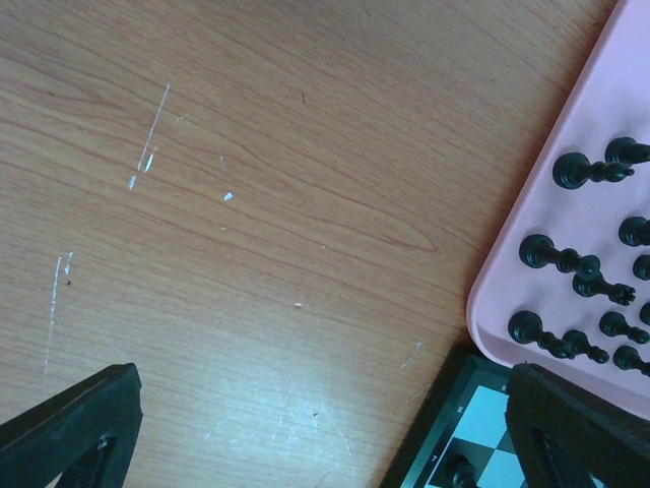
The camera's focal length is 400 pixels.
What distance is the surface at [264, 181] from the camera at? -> 17.9 centimeters.
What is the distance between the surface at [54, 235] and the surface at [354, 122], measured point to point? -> 13.8 centimeters.
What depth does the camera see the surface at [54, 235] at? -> 16.4 centimeters.
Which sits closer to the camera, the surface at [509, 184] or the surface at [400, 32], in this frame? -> The surface at [400, 32].
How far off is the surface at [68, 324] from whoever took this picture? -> 17.3 centimeters.
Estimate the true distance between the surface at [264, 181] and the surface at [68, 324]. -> 10.7 centimeters.
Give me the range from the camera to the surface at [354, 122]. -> 18.3 centimeters.
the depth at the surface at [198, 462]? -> 20.2 centimeters.
